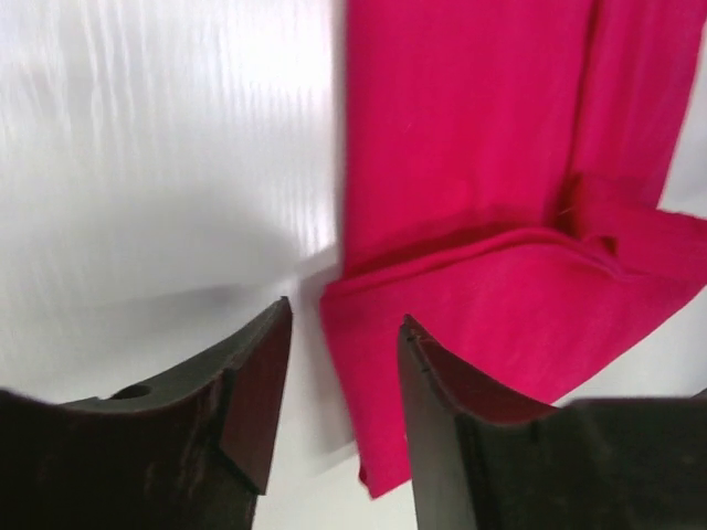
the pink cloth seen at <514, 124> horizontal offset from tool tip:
7.8 cm right
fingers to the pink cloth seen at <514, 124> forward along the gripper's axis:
9.5 cm
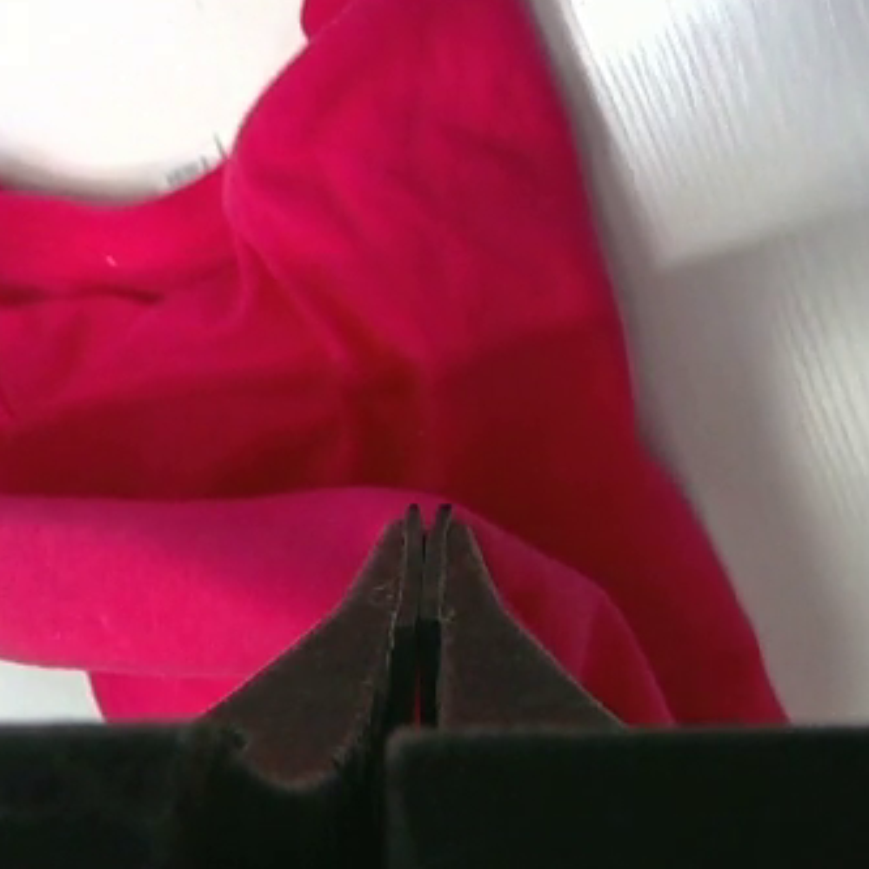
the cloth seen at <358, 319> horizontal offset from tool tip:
2.2 cm left
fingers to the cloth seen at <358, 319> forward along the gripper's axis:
9.7 cm
